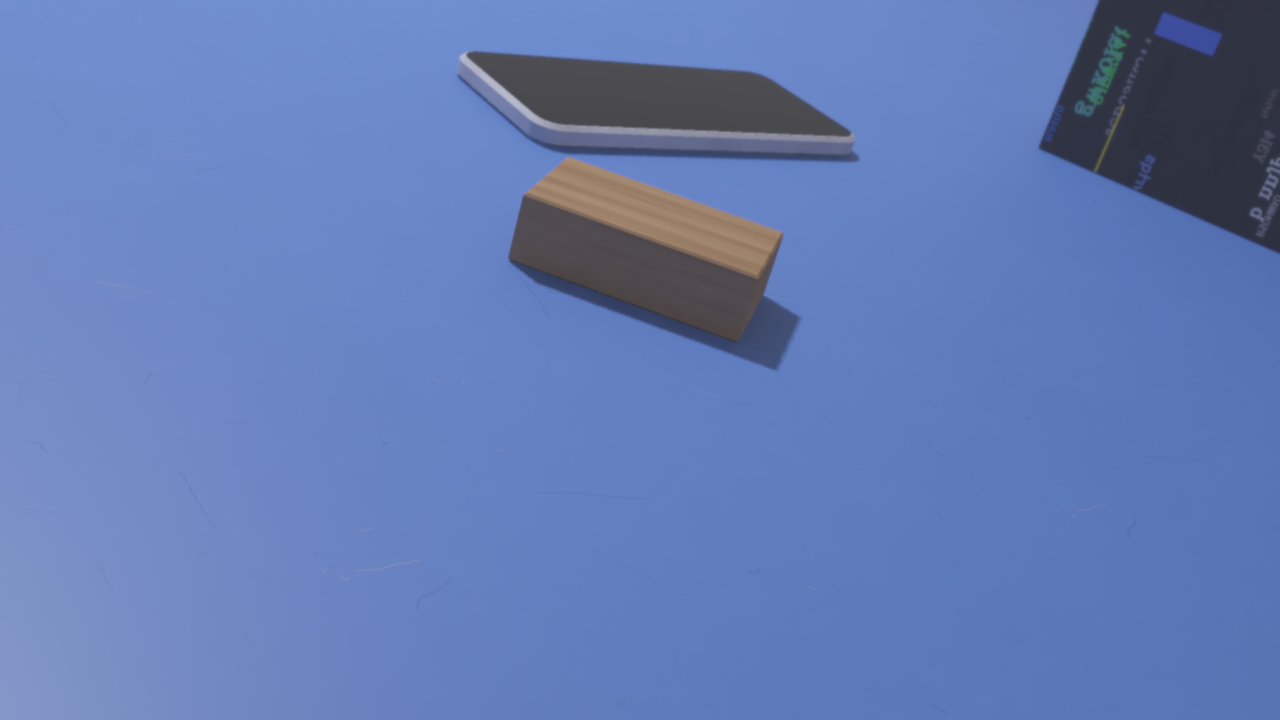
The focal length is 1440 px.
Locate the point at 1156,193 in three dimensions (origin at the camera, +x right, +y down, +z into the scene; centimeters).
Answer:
(22.5, -7.2, 62.8)

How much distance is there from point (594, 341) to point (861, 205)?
0.182 meters

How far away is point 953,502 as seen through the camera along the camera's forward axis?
0.345 metres

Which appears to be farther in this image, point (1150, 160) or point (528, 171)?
point (1150, 160)

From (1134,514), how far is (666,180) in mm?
197

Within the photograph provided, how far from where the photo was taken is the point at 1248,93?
0.597 meters

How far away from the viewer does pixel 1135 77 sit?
0.621 m

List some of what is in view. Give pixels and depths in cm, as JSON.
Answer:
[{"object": "block", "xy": [646, 247], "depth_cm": 38.7}]

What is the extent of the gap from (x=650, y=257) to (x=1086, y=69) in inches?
12.86

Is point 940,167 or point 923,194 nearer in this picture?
point 923,194

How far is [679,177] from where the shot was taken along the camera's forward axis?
1.624 feet

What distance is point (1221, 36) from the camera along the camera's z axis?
1.960 ft

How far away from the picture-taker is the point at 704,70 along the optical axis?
591 millimetres

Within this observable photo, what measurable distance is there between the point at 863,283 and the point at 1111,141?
237 mm

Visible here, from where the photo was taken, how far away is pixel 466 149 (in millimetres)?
466

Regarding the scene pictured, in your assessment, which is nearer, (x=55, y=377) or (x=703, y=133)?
(x=55, y=377)

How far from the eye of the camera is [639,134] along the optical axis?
0.503 meters

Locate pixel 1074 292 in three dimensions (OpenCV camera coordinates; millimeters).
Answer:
(150, -23, 498)
